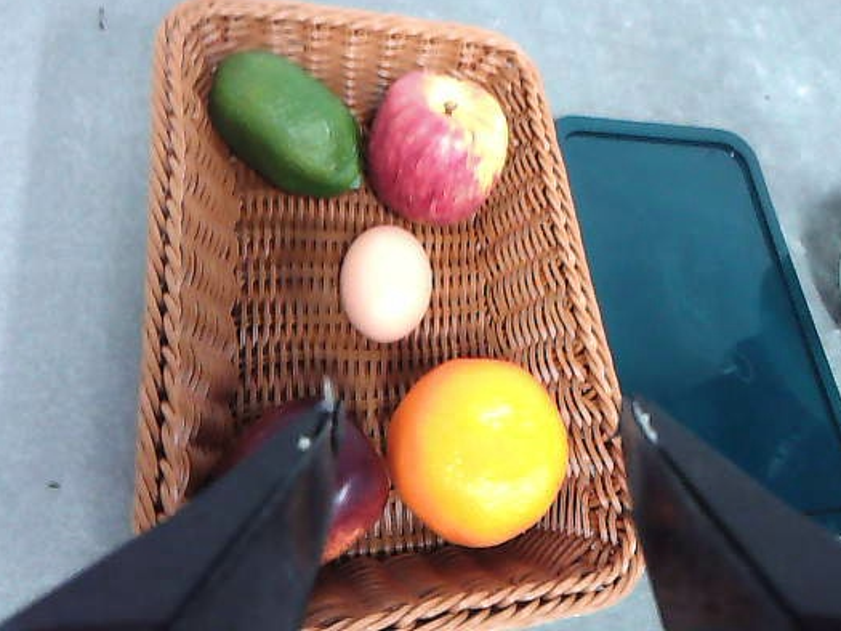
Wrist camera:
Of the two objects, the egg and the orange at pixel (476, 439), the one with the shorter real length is the egg.
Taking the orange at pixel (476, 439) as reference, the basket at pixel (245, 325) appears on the left side in the photo.
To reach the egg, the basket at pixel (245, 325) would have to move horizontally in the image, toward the right.
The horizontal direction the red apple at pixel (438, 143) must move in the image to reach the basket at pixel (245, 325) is left.
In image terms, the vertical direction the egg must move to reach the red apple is up.
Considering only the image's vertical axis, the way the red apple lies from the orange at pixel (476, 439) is up.
